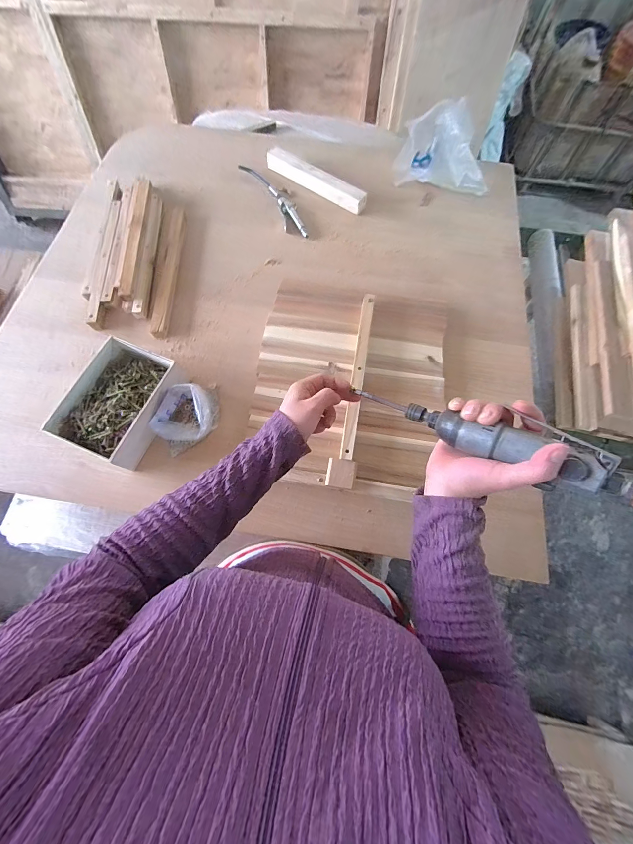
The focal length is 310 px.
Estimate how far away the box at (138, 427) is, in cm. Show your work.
Endpoints: (142, 349), (85, 453)
True size: about 20.9 cm
Size in pixels = sqrt((142 - 85)^2 + (453 - 349)^2) = 119 px
Distance from the camera = focal length * true size / size in pixels = 310 * 20.9 / 119 = 54.4 cm
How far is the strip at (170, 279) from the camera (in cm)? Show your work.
Endpoints: (177, 205), (157, 338)
True size: about 29.4 cm
Size in pixels = sqrt((177 - 157)^2 + (338 - 205)^2) = 134 px
Distance from the camera = focal length * true size / size in pixels = 310 * 29.4 / 134 = 68.0 cm
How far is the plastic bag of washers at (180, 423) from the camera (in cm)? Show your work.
Endpoints: (157, 437), (212, 391)
True size: about 12.4 cm
Size in pixels = sqrt((212 - 157)^2 + (437 - 391)^2) = 72 px
Distance from the camera = focal length * true size / size in pixels = 310 * 12.4 / 72 = 53.4 cm
